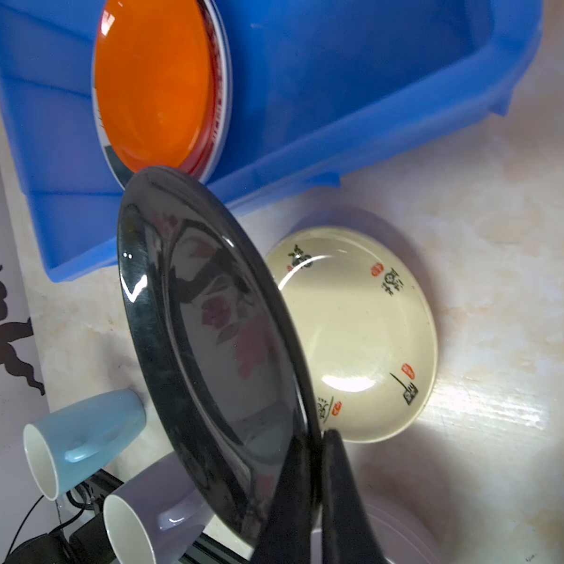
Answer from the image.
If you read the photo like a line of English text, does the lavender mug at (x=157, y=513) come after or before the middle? before
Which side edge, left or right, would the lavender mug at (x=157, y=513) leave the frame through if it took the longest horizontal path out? right
